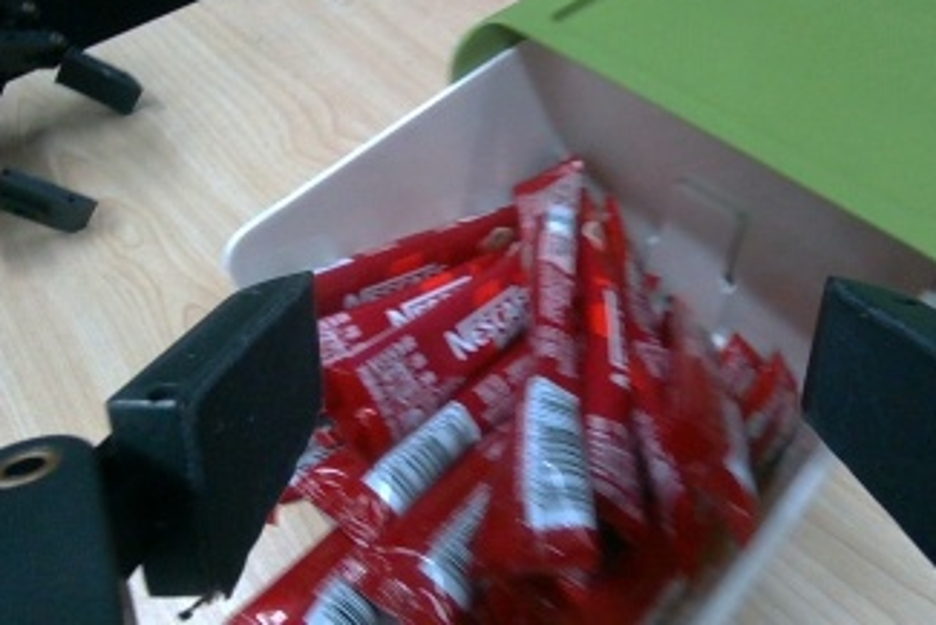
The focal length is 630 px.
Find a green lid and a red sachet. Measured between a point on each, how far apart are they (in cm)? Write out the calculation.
Green lid: at (902, 76), depth ≈ 16.3 cm
Red sachet: at (404, 372), depth ≈ 15.9 cm
Difference across the image ≈ 15.1 cm
Depth difference = 16.3 − 15.9 = 0.4 cm
Total distance = √(difference across the image² + depth difference²) = √(15.1² + 0.4²) = 15.1 cm
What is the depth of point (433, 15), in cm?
42.7
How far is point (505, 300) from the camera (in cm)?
18.7
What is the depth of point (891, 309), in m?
0.079
